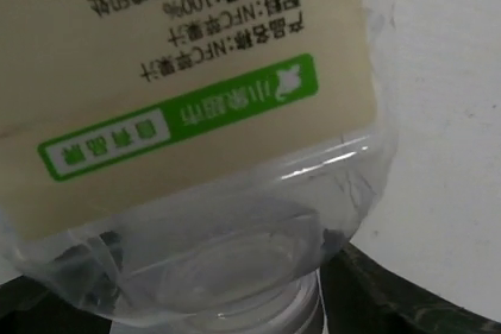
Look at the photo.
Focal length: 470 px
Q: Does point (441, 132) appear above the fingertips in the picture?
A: Yes.
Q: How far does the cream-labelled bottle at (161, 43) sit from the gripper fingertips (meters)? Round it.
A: 0.10 meters.
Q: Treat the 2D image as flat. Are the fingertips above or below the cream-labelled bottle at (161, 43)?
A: Below.
